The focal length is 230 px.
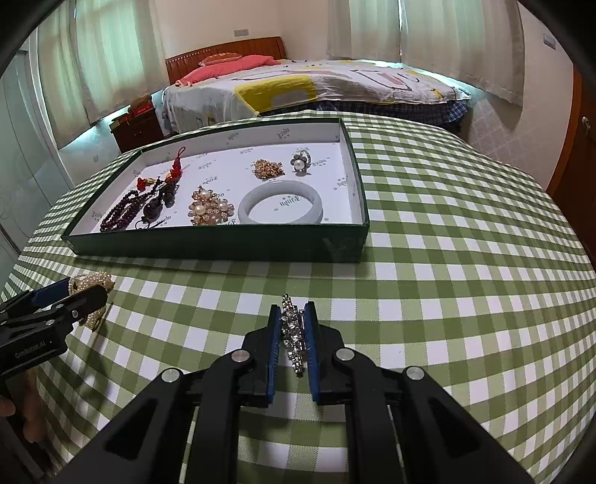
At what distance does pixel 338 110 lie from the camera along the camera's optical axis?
556 mm

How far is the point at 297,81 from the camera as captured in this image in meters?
0.459

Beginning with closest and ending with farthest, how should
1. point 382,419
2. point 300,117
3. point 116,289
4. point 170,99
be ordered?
point 382,419
point 116,289
point 300,117
point 170,99

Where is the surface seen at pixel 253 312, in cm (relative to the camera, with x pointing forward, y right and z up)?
(13.3, -2.3, -3.4)

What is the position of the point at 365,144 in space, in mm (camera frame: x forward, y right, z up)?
(268, 99, 148)

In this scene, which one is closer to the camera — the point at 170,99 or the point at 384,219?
the point at 384,219

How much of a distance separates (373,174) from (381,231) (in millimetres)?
88

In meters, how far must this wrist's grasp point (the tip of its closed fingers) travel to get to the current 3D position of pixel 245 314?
0.029

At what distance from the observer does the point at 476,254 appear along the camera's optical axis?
14.1 centimetres

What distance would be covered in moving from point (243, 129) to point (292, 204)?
0.549 ft

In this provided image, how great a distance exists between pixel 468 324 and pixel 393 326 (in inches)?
2.15

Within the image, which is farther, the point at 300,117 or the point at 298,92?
the point at 298,92

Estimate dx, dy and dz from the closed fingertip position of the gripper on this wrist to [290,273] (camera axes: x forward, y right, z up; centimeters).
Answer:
(2.0, -0.1, 2.5)

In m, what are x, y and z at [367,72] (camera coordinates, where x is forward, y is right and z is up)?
(0.708, 0.330, 0.796)

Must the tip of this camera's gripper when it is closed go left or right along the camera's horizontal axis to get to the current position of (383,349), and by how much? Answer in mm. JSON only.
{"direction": "right", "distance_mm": 49}

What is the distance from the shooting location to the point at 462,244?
0.487ft

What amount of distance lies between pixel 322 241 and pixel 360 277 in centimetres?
3.5

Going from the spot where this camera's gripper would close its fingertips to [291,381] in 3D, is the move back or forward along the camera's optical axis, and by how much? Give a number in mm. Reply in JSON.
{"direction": "back", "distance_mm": 24}

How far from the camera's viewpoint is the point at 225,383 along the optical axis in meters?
0.061

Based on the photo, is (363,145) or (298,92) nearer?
(363,145)

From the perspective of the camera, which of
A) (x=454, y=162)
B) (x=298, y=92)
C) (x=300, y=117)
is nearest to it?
(x=454, y=162)

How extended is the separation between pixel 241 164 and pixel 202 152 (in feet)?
0.314

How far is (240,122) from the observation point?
1.387ft

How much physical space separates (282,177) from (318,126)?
0.348 ft

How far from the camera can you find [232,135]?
28.2 centimetres

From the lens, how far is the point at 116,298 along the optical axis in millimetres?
148

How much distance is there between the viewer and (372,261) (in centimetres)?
14.9
